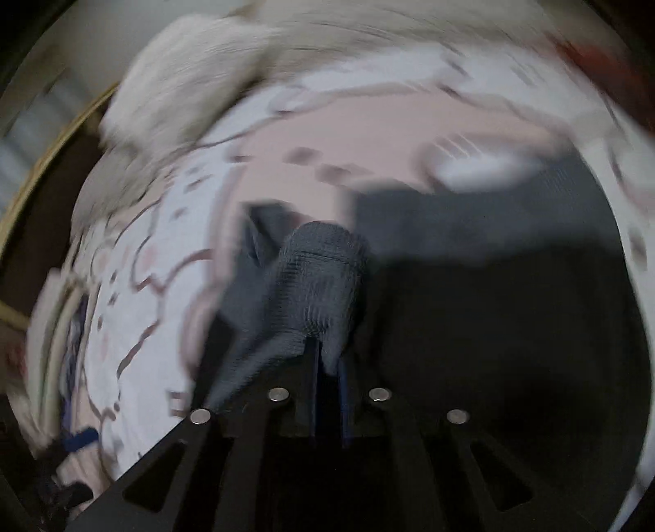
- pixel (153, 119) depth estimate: 33 centimetres
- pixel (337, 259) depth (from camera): 12 centimetres
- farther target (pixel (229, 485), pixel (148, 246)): pixel (148, 246)
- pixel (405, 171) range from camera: 17 centimetres
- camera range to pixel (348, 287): 12 centimetres
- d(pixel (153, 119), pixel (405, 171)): 49 centimetres
